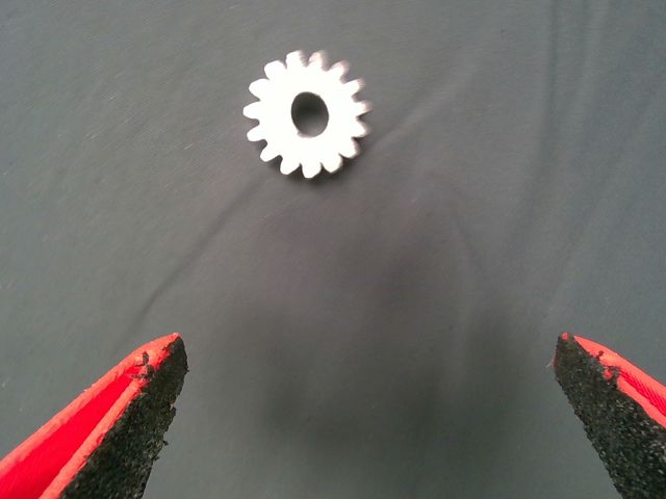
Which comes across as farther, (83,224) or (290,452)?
(290,452)

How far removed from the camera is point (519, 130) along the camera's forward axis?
16.6 cm

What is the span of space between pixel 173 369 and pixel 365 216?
0.323ft

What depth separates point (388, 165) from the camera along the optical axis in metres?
0.16

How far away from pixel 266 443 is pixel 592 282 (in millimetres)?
162

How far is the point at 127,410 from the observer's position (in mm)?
72

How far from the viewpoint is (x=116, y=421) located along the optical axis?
0.226 feet

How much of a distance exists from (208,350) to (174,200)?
6.2 cm

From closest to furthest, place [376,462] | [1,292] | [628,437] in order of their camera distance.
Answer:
[628,437]
[1,292]
[376,462]

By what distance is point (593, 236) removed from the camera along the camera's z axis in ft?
0.58

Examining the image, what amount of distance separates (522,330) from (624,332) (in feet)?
0.17

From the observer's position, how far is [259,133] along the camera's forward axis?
0.474ft

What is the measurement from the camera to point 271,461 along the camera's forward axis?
0.570ft

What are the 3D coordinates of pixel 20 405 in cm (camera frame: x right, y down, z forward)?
(-12.7, 6.0, 15.9)

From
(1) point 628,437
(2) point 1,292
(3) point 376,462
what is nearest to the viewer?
(1) point 628,437

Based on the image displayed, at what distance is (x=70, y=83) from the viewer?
145 mm

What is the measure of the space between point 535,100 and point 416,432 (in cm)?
15.2

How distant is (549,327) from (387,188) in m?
0.10

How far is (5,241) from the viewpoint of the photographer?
15.0 centimetres

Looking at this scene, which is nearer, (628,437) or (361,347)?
(628,437)

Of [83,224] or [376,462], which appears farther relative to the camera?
[376,462]

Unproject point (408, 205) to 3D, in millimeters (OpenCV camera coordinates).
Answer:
(30, -21, 166)

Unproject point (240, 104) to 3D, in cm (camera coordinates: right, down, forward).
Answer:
(-3.6, -5.8, 15.2)
